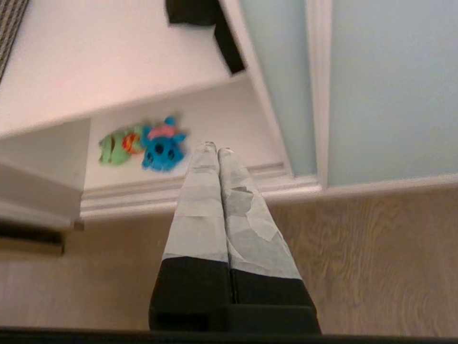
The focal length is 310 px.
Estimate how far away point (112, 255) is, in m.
1.142
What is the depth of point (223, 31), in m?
0.524
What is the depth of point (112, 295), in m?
1.092
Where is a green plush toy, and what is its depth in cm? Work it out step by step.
Location: (120, 146)
Edge pixels: (118, 129), (124, 162)
Apparent size = sqrt((124 - 118)^2 + (162 - 129)^2) = 34 px
True size ≈ 12.6 cm
Distance from the camera = focal length * true size / apparent size = 310 * 12.6 / 34 = 114.9 cm
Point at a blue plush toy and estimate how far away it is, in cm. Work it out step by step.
Location: (161, 139)
Edge pixels: (162, 124), (162, 171)
Apparent size = 171 - 124 = 47 px
True size ≈ 16.2 cm
Distance from the camera = focal length * true size / apparent size = 310 * 16.2 / 47 = 106.9 cm
